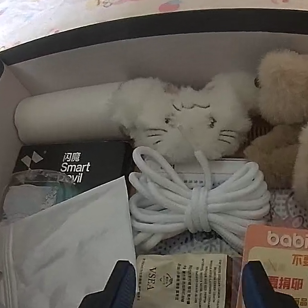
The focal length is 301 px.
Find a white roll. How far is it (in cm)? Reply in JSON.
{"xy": [61, 111], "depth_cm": 20.5}
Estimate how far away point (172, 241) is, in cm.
16.1
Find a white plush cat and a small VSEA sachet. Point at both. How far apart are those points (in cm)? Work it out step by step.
White plush cat: at (187, 116), depth ≈ 17.7 cm
Small VSEA sachet: at (182, 286), depth ≈ 14.3 cm
Offset in the image plane ≈ 9.2 cm
Depth offset = 17.7 − 14.3 = 3.4 cm
Distance = √(offset in the image plane² + depth offset²) = √(9.2² + 3.4²) = 9.8 cm
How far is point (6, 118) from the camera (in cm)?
20.4
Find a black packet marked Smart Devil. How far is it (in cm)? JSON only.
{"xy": [80, 162], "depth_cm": 20.5}
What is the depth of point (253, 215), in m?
0.15
